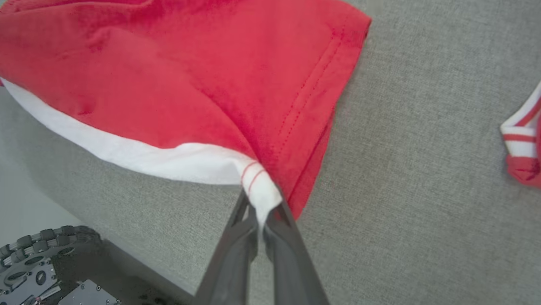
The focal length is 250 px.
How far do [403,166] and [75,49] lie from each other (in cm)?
23.5

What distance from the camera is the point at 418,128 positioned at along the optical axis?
13.4 centimetres

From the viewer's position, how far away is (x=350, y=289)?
0.13 m

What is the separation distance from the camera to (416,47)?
0.467 ft

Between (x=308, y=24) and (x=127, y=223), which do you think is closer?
(x=308, y=24)

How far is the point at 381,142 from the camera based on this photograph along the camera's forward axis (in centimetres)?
13.7

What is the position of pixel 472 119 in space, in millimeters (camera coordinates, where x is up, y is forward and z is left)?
(18, 129, -108)

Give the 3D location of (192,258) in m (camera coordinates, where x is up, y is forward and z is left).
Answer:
(-0.069, 0.156, 0.051)

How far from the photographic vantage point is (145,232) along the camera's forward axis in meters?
0.17

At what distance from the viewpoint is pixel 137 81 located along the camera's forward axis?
0.539 ft

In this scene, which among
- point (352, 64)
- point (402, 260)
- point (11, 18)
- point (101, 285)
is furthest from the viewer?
point (101, 285)

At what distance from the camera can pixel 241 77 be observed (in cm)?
15.5

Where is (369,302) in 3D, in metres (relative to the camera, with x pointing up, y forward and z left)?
(-0.079, 0.125, -0.052)

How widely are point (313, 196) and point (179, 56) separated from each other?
0.12 meters

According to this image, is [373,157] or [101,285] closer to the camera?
[373,157]

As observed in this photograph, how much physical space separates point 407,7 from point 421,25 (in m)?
0.01

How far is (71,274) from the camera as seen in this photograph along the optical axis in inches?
15.98

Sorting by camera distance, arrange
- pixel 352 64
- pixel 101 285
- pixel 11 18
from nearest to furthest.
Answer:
pixel 352 64 < pixel 11 18 < pixel 101 285

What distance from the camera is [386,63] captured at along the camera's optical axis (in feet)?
0.47

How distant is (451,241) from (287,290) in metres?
0.11

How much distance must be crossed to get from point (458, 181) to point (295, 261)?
111 mm

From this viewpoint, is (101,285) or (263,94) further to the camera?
(101,285)

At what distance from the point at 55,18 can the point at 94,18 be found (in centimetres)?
2.9
